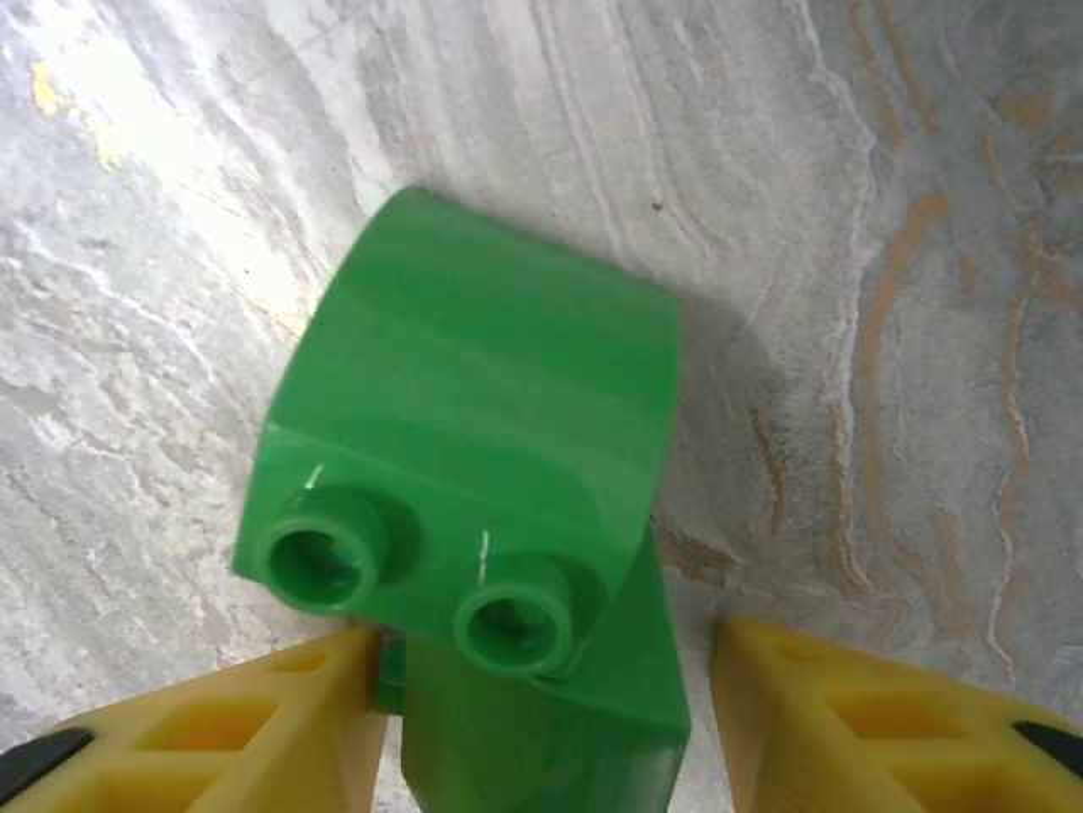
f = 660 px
Find the true width of the green lego at (461, 458). Use millimeters. Use a full sentence.
Answer: The green lego at (461, 458) is roughly 31 millimeters across.
Camera-to-green lego at (461, 458) range in millimeters? Use a full sentence.
Answer: Looking through the camera, the green lego at (461, 458) is about 52 millimeters away.
